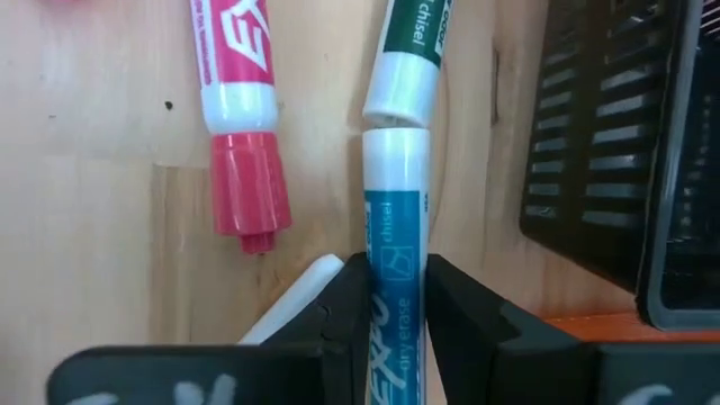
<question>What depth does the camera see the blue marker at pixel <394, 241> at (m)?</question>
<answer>About 0.086m.</answer>
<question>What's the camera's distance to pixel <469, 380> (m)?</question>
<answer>It's 0.069m away.</answer>
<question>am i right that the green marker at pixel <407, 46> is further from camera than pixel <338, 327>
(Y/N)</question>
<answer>Y</answer>
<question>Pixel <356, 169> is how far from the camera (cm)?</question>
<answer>10.2cm or so.</answer>
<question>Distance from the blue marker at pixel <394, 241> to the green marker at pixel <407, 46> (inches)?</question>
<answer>That's roughly 1.8in.</answer>
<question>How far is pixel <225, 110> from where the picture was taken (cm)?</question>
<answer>Roughly 7.5cm.</answer>
